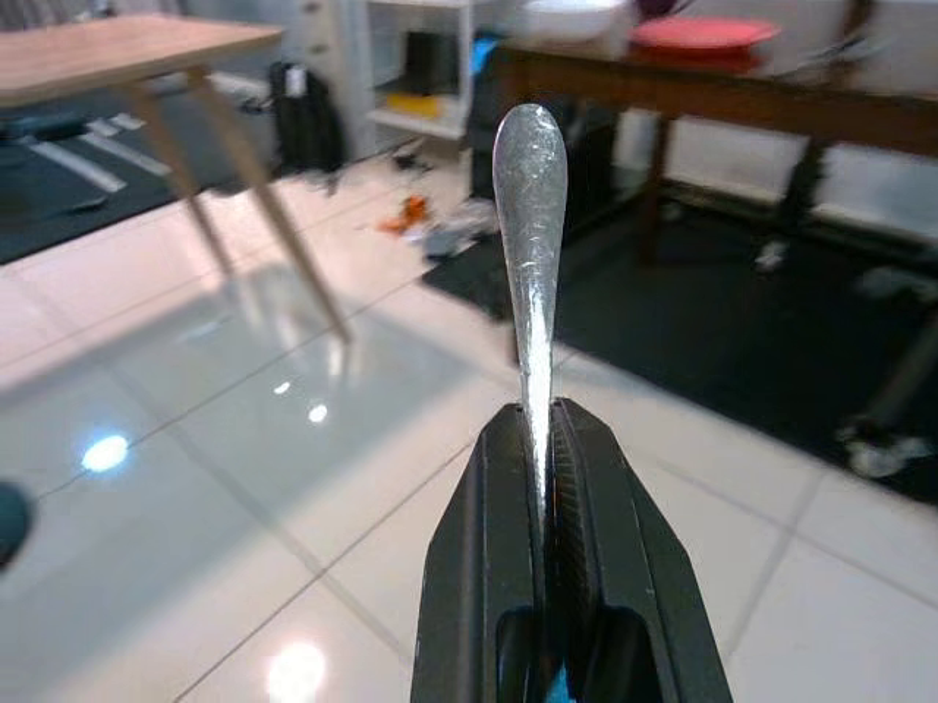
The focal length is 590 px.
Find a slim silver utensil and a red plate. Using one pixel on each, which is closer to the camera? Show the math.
Slim silver utensil: at (529, 167), depth ≈ 12.2 cm
Red plate: at (689, 35), depth ≈ 83.1 cm
Compare the depths: 12.2 < 83.1
Closer: slim silver utensil
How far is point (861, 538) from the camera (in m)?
0.886
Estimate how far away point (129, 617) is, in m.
0.836
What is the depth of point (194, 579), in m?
0.872
